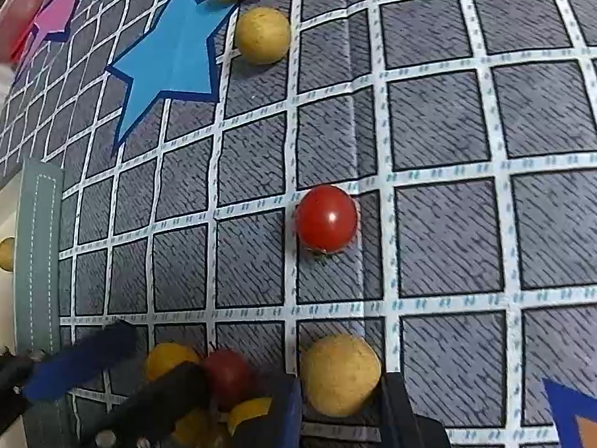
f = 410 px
Query: Towing the red fruit located at (327, 219) and the blue star located at (169, 61) away from the lens together, is the blue star located at (169, 61) the trailing one?
Result: no
Query: Using only one horizontal arrow key, which one, left or right, walks a crosshair from the tan round fruit located at (341, 365) onto the blue star located at (169, 61)?
Result: left
Query: Using only one horizontal arrow key, which one, left or right, walks a crosshair from the tan round fruit located at (341, 365) onto the blue star located at (169, 61)?
Result: left
Query: If a robot cleared objects in order of distance from the camera, farthest first, would the tan round fruit located at (341, 365) be cleared before the blue star located at (169, 61)?
Result: no
